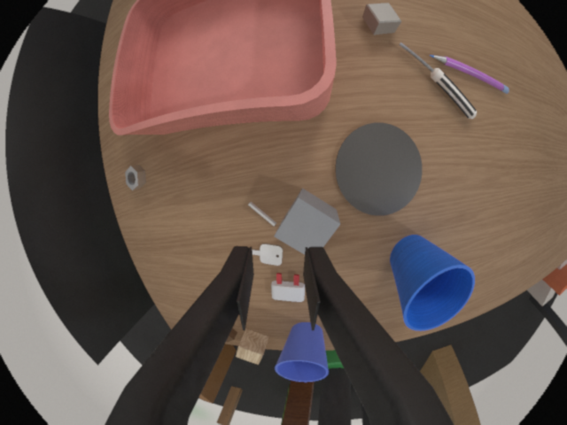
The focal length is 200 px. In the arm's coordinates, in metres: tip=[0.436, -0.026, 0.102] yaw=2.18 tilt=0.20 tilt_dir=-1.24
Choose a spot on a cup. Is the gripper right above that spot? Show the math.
Cup: pixel (303, 351)
Going straight down, the gripper lands at: (294, 217)
Offset right in the image ≈ 0.022 m
Offset up in the image ≈ -0.175 m
Image right, in the arm's axes = (cos(yaw), sin(yaw)) = (cos(2.18), sin(2.18)) = (-0.572, 0.820)
Image up, in the arm's axes = (-sin(yaw), cos(yaw)) = (-0.820, -0.572)
Move = offset right · image right + offset up · image up = 0.022 · (-0.572, 0.820) + (-0.175) · (-0.820, -0.572) = (0.131, 0.118) m
New position = tip + move = (0.436, -0.026) + (0.131, 0.118) = (0.567, 0.092) m
Distance to move = √(0.131² + 0.118²) = 0.176 m
Lined up (within 0.02 m)? 0.176 ≥ 0.02, so no
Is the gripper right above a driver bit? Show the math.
Driver bit: pixel (261, 213)
Going straight down, the gripper lands at: (294, 217)
Offset right in the image ≈ -0.041 m
Offset up in the image ≈ -0.013 m (as if seen from straight overhead; perspective puts the point's pixel above the landing spot)
Image right, in the arm's axes = (cos(yaw), sin(yaw)) = (cos(2.18), sin(2.18)) = (-0.572, 0.820)
Image up, in the arm's axes = (-sin(yaw), cos(yaw)) = (-0.820, -0.572)
Move = offset right · image right + offset up · image up = -0.041 · (-0.572, 0.820) + (-0.013) · (-0.820, -0.572) = (0.034, -0.026) m
New position = tip + move = (0.436, -0.026) + (0.034, -0.026) = (0.470, -0.052) m
Distance to move = √(0.034² + (-0.026)²) = 0.043 m
Lined up (within 0.02 m)? 0.043 ≥ 0.02, so no
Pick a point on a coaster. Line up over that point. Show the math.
Coaster: pixel (378, 168)
Going straight down, the gripper lands at: (294, 217)
Offset right in the image ≈ 0.081 m
Offset up in the image ≈ 0.045 m
Image right, in the arm's axes = (cos(yaw), sin(yaw)) = (cos(2.18), sin(2.18)) = (-0.572, 0.820)
Image up, in the arm's axes = (-sin(yaw), cos(yaw)) = (-0.820, -0.572)
Move = offset right · image right + offset up · image up = 0.081 · (-0.572, 0.820) + 0.045 · (-0.820, -0.572) = (-0.083, 0.041) m
New position = tip + move = (0.436, -0.026) + (-0.083, 0.041) = (0.353, 0.015) m
Distance to move = √((-0.083)² + 0.041²) = 0.093 m
Lined up already (within 0.02 m)? 0.093 ≥ 0.02, so no
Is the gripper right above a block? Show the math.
Block: pixel (307, 222)
Going straight down, the gripper lands at: (294, 217)
Offset right in the image ≈ 0.012 m
Offset up in the image ≈ -0.004 m
Image right, in the arm's axes = (cos(yaw), sin(yaw)) = (cos(2.18), sin(2.18)) = (-0.572, 0.820)
Image up, in the arm's axes = (-sin(yaw), cos(yaw)) = (-0.820, -0.572)
Move = offset right · image right + offset up · image up = 0.012 · (-0.572, 0.820) + (-0.004) · (-0.820, -0.572) = (-0.004, 0.012) m
New position = tip + move = (0.436, -0.026) + (-0.004, 0.012) = (0.432, -0.014) m
Distance to move = √((-0.004)² + 0.012²) = 0.013 m
Lined up (within 0.02 m)? 0.013 < 0.02, so yes
